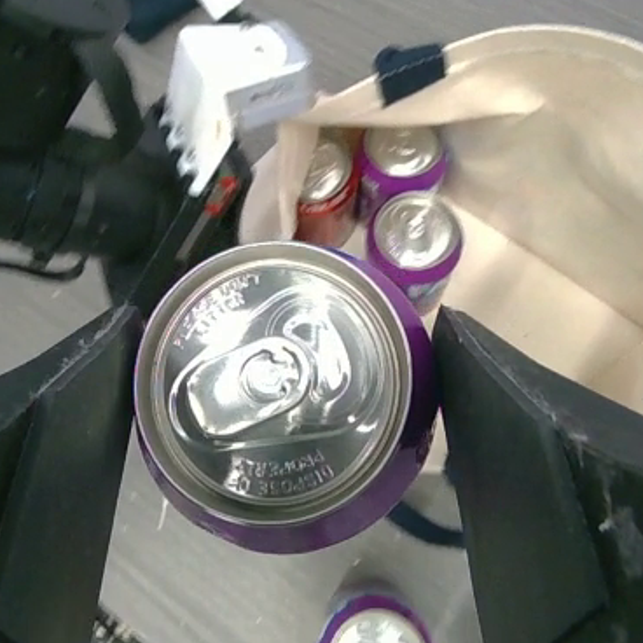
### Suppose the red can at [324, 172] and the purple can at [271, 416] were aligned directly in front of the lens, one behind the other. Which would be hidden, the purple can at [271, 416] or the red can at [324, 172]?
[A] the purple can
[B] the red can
[B] the red can

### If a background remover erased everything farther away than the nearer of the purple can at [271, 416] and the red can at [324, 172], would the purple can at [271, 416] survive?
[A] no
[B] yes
[B] yes

